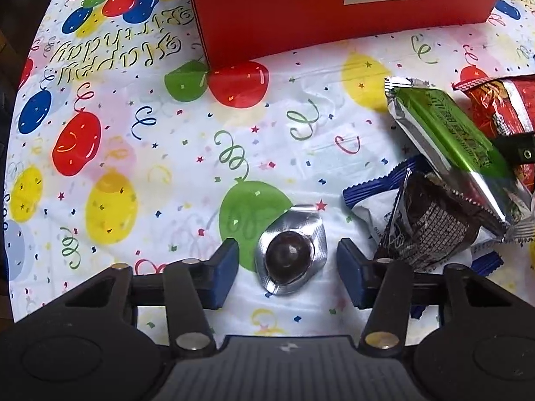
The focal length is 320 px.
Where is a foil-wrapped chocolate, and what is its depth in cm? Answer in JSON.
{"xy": [290, 254], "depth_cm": 15.9}
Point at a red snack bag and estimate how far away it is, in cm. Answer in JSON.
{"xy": [512, 104], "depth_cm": 17.9}
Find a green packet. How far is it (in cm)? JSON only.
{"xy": [458, 151], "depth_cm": 15.7}
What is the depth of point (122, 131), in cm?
20.2
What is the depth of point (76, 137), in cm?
20.0
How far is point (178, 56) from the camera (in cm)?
23.1
